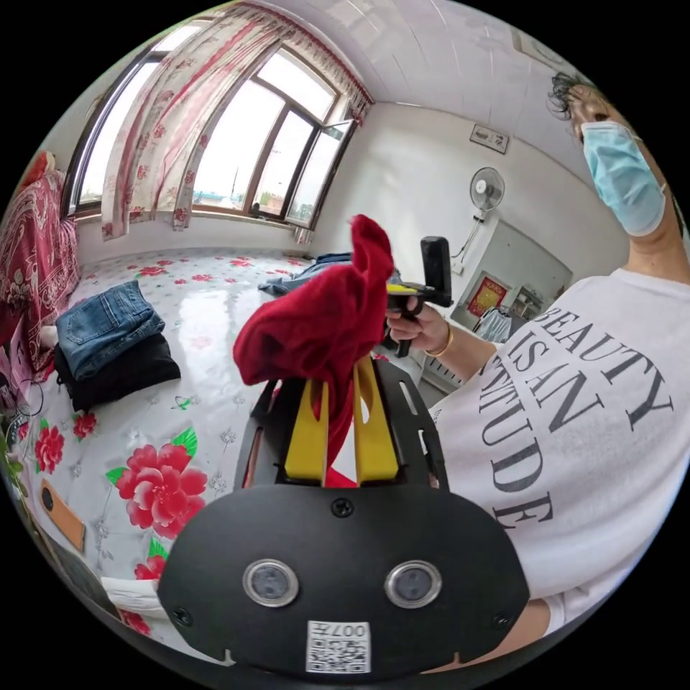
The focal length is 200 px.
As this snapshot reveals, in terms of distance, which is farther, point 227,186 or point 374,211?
point 374,211

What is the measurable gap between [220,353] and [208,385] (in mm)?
151

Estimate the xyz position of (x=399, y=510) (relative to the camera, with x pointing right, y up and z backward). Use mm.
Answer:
(15, -44, -44)

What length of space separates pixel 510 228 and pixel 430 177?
111.7 centimetres

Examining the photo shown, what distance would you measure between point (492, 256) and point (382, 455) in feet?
9.135

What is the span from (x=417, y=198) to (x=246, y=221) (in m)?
1.920

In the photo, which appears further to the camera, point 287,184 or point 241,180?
point 287,184

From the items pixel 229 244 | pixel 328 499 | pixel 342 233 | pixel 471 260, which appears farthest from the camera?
pixel 342 233

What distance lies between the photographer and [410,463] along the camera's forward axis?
63 millimetres

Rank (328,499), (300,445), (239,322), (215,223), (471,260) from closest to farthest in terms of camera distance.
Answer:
1. (328,499)
2. (300,445)
3. (239,322)
4. (215,223)
5. (471,260)

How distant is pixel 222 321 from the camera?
0.745 meters

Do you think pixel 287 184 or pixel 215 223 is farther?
pixel 287 184

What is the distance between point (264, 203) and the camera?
1888 millimetres

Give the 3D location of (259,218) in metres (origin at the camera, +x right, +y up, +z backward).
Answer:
(-1.014, 1.530, -1.918)

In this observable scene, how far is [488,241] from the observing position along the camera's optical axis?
176.6 centimetres

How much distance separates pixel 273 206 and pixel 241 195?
0.473 meters

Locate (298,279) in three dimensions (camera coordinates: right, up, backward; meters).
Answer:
(-0.268, 0.394, -1.070)

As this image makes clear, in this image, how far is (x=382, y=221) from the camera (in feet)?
7.070

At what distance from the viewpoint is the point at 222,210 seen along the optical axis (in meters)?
1.513

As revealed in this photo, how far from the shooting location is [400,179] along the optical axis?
6.068 ft

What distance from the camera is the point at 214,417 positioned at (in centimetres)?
41.2

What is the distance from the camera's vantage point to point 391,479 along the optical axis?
0.062 metres

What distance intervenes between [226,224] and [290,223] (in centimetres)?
90.7
